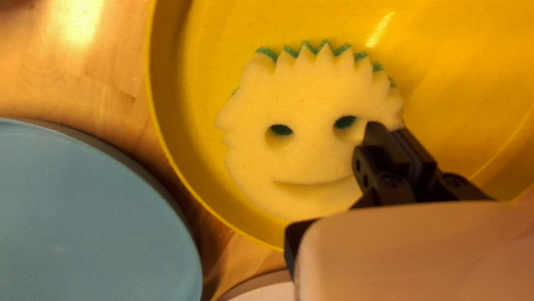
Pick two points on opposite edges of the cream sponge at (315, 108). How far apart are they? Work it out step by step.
True span ≈ 10.1 cm
Endpoints: (257, 206), (351, 49)
Span in pixels = √((351 - 257)² + (206 - 49)²) = 183 px
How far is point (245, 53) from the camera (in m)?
0.17
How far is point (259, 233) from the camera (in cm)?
21.3
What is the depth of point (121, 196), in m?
0.22
